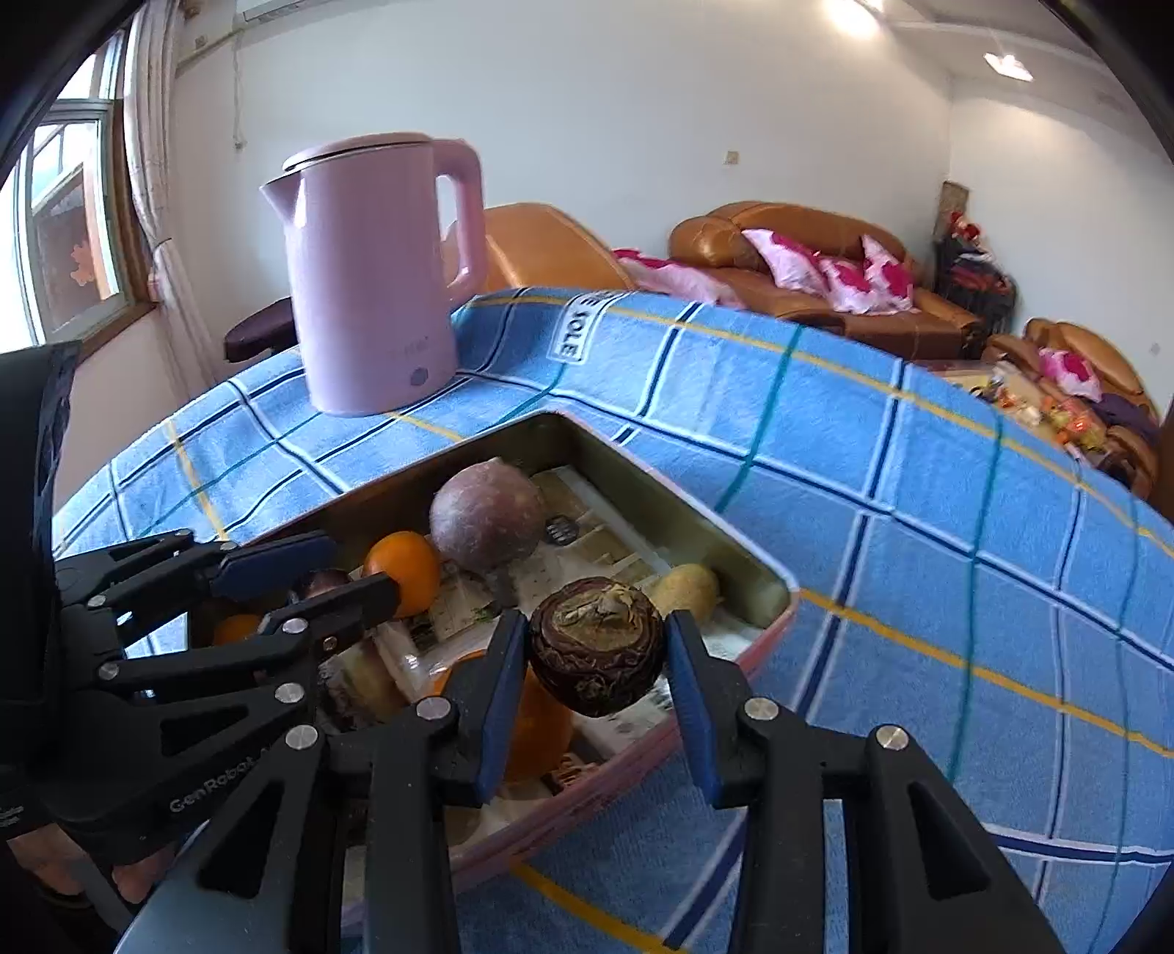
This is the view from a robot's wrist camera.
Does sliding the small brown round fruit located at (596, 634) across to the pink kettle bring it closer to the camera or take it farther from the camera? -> farther
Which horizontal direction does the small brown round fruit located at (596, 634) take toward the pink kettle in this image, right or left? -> left
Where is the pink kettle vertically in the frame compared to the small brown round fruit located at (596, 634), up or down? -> up
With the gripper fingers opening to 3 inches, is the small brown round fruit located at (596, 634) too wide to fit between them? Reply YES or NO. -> NO
